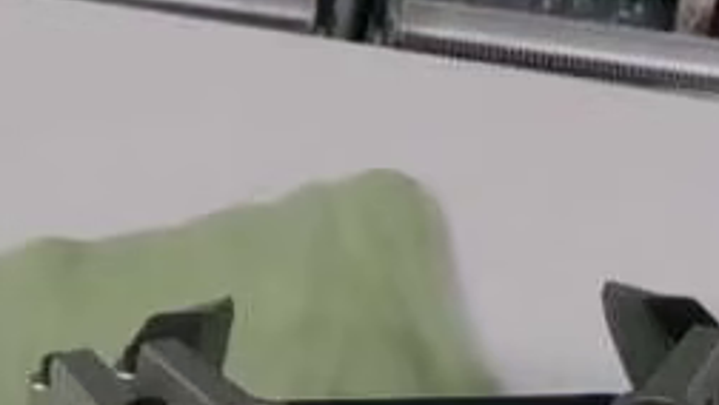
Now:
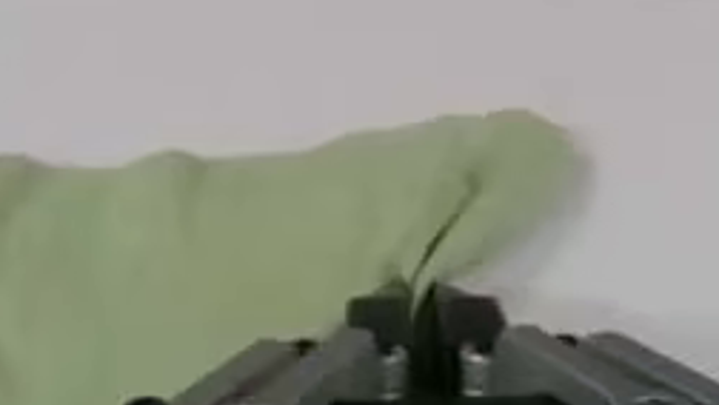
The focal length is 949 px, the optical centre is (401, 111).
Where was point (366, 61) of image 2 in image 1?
[325, 123]
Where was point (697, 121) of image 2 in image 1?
[630, 197]
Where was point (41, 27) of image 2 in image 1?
[11, 71]
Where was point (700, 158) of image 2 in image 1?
[631, 232]
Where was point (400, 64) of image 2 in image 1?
[357, 128]
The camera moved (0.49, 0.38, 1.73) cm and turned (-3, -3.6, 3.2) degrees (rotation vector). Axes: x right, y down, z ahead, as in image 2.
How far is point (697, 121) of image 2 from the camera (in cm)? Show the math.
Same point in image 1: (630, 197)
Lens distortion: small
Corrected for the turn = (630, 197) rotated by (3, 3.6, -3.2) degrees = (696, 133)
Shift in y = 133 − 121 = 12 px
Pixels from centre = 133 − 111 = 22 px
Depth = (focal length × move down − pixels from centre × move ahead) / shift = (949 × 0.38 − 22 × 1.73) / 12 = (360.62 − 38.06) / 12 = 322.56 / 12 = 26.9 cm
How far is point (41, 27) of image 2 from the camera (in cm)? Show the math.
Same point in image 1: (11, 71)
Lens distortion: small
Corrected for the turn = (11, 71) rotated by (3, 3.6, -3.2) degrees = (75, 42)
Shift in x = 75 − 41 = 34 px
Pixels from centre = 75 − 401 = -326 px
Depth = (focal length × move right − pixels from centre × move ahead) / shift = (949 × 0.49 − (-326) × 1.73) / 34 = (465.01 − (-563.98)) / 34 = 1028.99 / 34 = 30.3 cm
